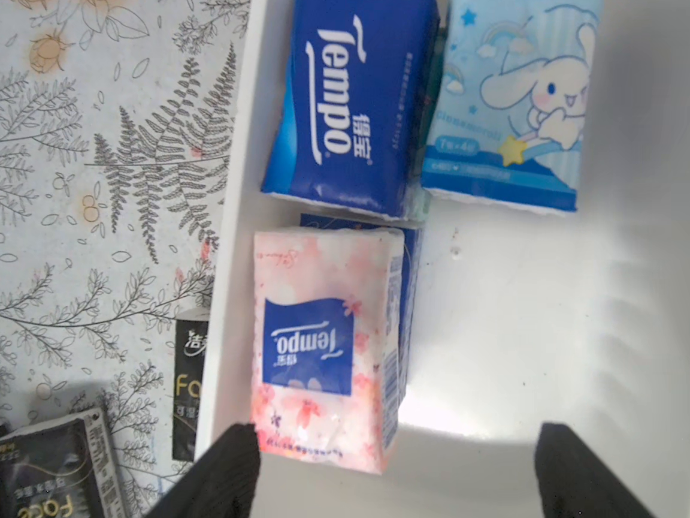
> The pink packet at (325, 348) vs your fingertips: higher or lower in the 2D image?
higher
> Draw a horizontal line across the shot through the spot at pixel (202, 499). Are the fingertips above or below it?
above
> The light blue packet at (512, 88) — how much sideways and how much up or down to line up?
1.4 inches to the right, 2.5 inches up
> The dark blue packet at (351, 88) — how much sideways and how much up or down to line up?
0.6 inches to the left, 2.5 inches up
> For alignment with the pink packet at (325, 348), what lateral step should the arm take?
1.0 inches to the left
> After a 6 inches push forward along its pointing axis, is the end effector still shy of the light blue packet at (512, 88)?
no
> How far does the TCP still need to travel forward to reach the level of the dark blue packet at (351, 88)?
2.9 inches
